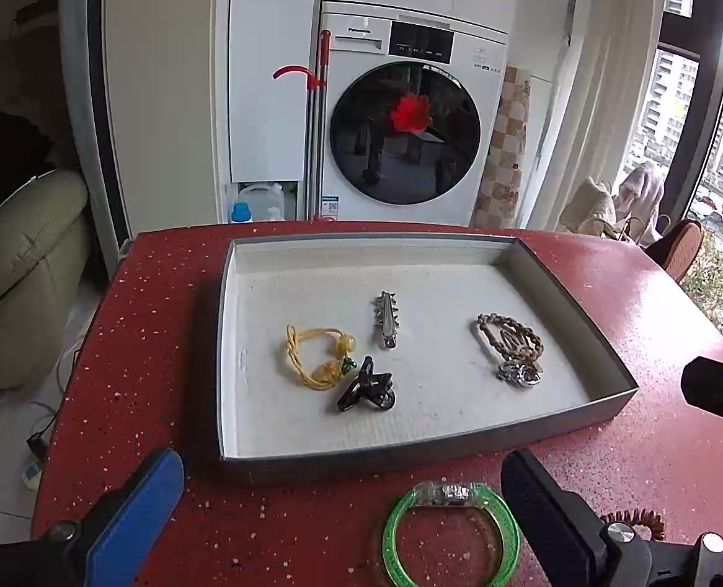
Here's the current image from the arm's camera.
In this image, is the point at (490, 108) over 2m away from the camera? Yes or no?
No.

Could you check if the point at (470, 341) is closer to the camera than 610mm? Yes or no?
Yes.

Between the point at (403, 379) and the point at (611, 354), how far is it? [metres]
0.174m.

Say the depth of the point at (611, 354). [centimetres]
25.7cm.

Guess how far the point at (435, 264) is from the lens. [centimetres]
37.8cm.

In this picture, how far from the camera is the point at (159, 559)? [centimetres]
14.1cm.

